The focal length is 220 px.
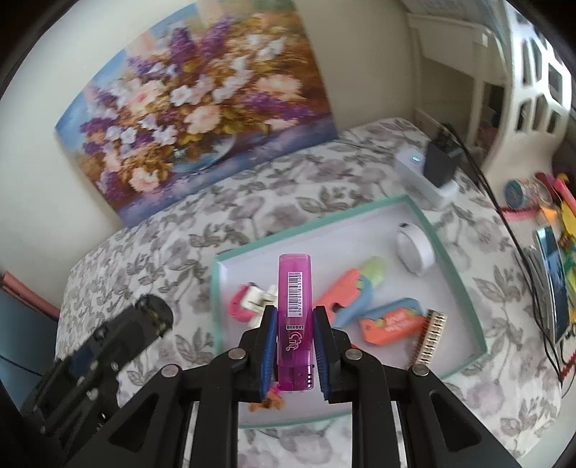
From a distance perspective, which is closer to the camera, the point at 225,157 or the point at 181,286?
the point at 181,286

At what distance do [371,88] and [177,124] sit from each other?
438mm

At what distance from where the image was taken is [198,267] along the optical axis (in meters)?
0.348

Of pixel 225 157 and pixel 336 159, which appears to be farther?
pixel 225 157

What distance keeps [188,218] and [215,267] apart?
0.613 feet

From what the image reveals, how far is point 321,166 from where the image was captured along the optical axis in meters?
0.387

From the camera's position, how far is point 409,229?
0.227m

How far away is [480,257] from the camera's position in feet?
0.733

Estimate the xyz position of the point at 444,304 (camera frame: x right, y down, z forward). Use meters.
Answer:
(0.181, 0.061, 0.213)

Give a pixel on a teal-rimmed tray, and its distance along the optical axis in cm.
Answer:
[451, 280], 21.4 cm

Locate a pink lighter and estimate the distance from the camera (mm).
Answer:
[294, 320], 119 mm

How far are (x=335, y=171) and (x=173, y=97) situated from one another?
348 millimetres

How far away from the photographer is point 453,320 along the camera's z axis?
200 mm

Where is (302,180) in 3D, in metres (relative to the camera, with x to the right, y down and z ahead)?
(0.019, -0.130, 0.380)

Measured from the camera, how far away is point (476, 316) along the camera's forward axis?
170mm

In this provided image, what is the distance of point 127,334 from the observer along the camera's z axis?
0.112 meters

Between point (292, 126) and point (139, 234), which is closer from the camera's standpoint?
point (292, 126)

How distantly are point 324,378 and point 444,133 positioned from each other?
30.1 centimetres

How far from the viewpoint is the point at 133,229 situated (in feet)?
1.623
